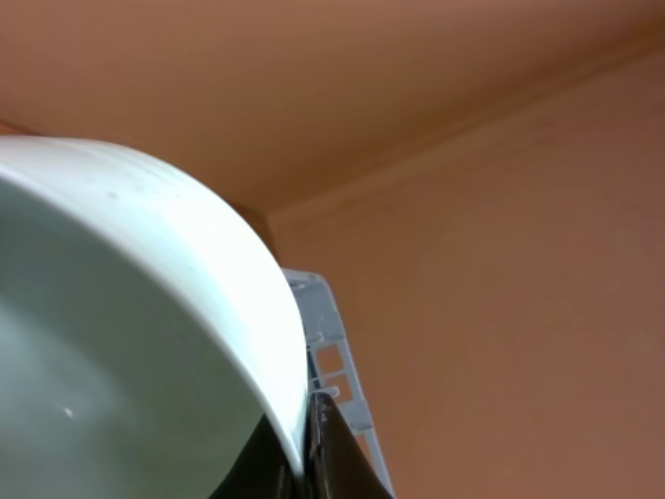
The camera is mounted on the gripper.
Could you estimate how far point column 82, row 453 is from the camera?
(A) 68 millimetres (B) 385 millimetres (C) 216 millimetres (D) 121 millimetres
D
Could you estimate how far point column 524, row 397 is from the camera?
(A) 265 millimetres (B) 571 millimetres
B
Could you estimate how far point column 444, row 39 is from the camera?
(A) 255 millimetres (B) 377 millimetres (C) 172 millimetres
B
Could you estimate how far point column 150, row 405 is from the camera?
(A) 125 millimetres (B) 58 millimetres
A
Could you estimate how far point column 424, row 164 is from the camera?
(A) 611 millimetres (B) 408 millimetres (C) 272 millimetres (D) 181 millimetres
A
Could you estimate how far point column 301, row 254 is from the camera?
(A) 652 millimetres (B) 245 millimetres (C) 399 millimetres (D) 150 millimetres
A
